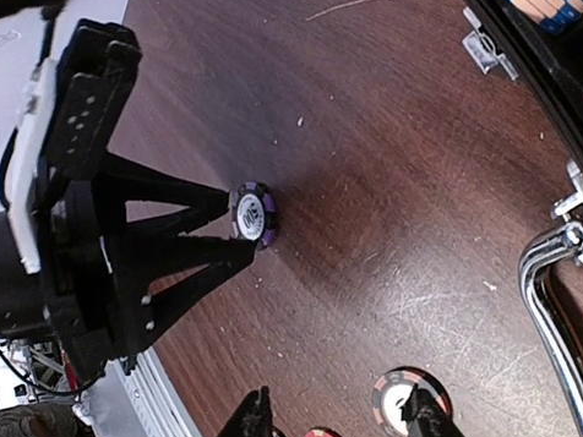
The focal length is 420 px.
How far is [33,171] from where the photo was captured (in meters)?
0.126

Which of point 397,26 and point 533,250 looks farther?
point 397,26

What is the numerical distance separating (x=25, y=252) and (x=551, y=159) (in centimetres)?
19.1

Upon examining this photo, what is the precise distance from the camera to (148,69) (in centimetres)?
36.5

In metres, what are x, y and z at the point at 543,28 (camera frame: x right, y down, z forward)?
(0.065, -0.049, 0.086)

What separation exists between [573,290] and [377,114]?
0.105m

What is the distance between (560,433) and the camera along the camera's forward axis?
0.375 feet

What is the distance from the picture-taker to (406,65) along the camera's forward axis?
15.6 cm

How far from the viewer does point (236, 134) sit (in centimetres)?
25.0

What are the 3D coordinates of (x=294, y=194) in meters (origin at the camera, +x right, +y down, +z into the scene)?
(0.002, -0.013, 0.213)

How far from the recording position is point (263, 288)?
0.784 ft

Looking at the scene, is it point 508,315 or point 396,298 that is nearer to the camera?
point 508,315

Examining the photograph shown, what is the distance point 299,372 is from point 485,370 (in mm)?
110

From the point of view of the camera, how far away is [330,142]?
0.192 m

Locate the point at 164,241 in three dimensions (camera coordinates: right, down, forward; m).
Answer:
(-0.054, 0.010, 0.173)

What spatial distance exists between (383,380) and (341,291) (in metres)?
0.046

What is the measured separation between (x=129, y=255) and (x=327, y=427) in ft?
0.455

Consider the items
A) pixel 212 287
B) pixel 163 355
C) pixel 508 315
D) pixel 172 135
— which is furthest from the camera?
pixel 163 355

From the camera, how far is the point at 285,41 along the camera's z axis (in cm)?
21.1

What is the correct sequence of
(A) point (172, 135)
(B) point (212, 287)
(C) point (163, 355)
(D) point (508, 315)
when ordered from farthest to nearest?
(C) point (163, 355), (A) point (172, 135), (B) point (212, 287), (D) point (508, 315)

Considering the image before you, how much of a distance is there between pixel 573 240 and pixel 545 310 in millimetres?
30

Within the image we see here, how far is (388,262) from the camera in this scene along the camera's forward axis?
0.170 metres

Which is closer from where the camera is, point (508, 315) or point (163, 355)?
point (508, 315)
